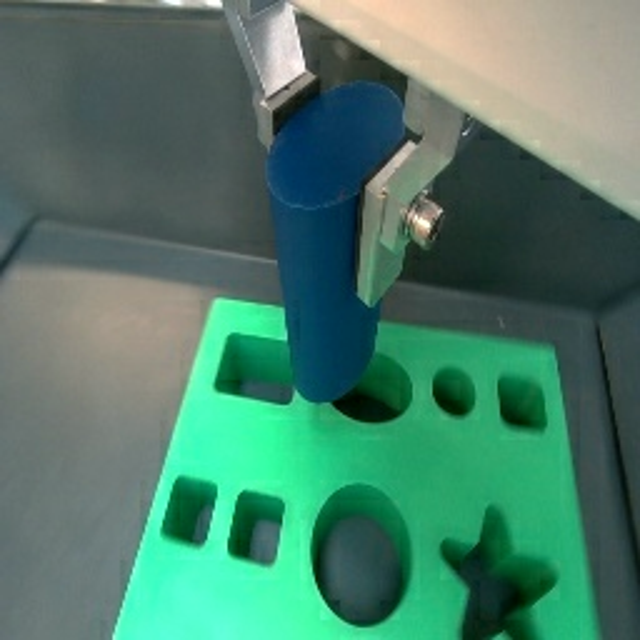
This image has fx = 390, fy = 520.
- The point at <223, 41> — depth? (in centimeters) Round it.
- Roughly 27 cm.
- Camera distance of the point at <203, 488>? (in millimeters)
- 236 mm, roughly.
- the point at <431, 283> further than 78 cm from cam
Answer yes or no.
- no
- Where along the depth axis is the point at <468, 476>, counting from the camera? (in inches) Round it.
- I'd estimate 9 in.
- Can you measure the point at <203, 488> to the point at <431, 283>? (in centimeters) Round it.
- They're about 22 cm apart.
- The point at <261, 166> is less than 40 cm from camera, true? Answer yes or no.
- yes
